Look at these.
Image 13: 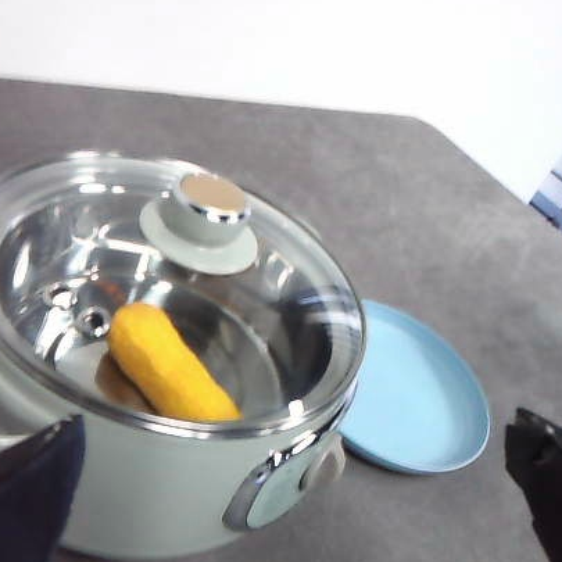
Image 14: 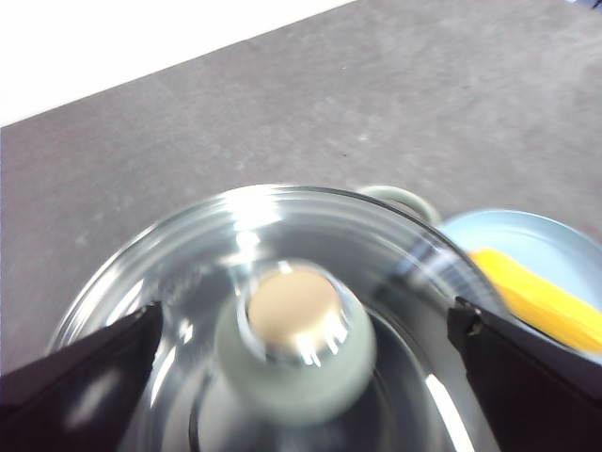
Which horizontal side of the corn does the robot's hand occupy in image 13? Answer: right
